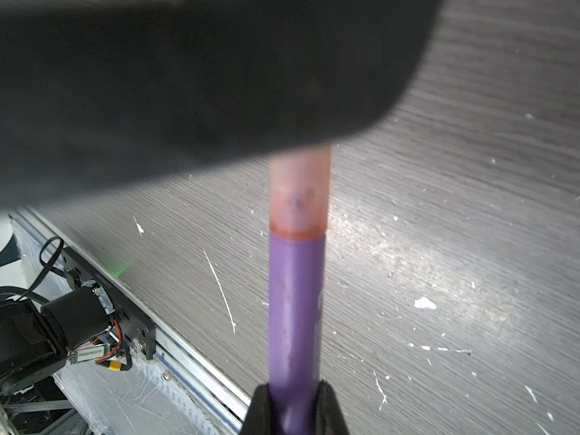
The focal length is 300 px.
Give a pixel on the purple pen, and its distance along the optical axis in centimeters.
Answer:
[294, 311], 7.3 centimeters

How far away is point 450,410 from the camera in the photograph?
0.579 feet

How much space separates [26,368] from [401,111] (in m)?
0.41

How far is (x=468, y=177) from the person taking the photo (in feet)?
0.45

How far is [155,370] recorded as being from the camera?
0.39 meters

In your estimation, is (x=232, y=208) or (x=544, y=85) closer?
(x=544, y=85)

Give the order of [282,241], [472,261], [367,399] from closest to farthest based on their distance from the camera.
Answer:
[282,241]
[472,261]
[367,399]

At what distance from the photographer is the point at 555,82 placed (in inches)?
4.45

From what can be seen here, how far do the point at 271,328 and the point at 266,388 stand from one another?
18mm

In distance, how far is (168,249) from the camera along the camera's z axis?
0.30 metres

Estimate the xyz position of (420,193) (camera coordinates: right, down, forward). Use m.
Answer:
(0.067, -0.011, 0.151)

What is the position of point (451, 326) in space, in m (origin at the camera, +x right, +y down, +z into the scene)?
(0.090, 0.057, 0.161)

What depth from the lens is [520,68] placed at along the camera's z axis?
4.63 inches

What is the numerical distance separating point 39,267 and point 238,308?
19.16 inches

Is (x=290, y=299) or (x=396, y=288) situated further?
(x=396, y=288)

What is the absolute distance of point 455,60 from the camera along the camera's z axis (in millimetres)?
128

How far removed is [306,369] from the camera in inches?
3.00

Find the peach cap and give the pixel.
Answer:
[298, 193]

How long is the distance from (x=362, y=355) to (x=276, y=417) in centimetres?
14.1
